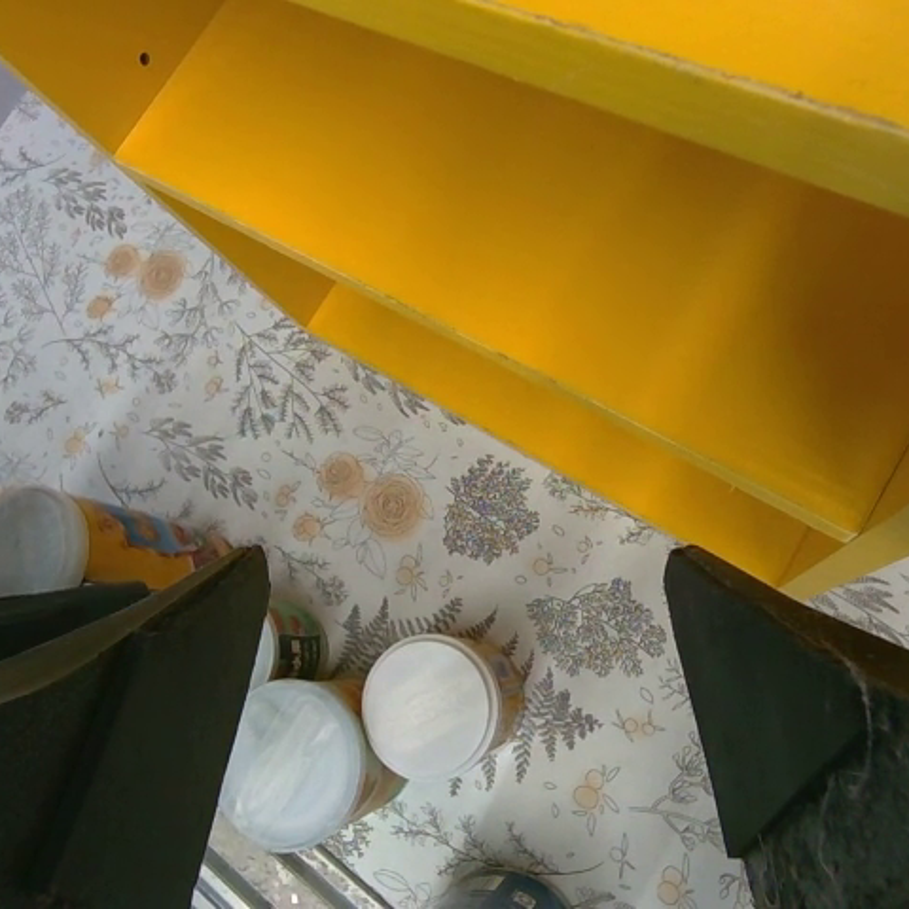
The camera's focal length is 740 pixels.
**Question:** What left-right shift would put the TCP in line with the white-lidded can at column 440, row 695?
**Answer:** 1.4 cm left

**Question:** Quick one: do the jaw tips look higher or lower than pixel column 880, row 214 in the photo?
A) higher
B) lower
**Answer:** B

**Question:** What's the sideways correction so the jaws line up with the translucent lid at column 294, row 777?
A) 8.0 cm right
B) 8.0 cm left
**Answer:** B

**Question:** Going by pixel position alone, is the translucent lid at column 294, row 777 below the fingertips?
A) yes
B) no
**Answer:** A

